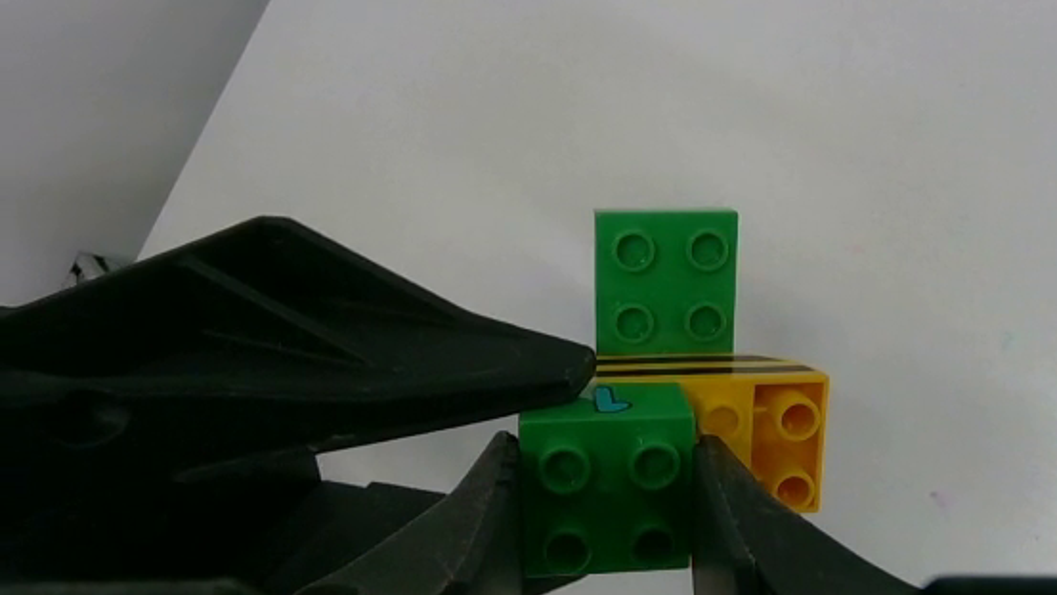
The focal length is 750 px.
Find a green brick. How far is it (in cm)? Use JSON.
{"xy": [664, 263], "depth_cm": 16.4}
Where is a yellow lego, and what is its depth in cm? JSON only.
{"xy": [761, 404], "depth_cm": 15.5}
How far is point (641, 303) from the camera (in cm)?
16.5
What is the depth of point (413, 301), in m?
0.158
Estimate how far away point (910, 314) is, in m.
0.315
